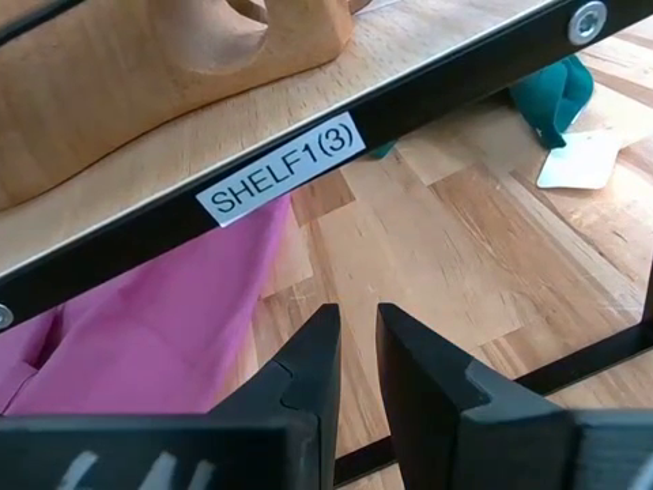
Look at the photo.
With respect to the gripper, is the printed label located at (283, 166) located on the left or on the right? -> left
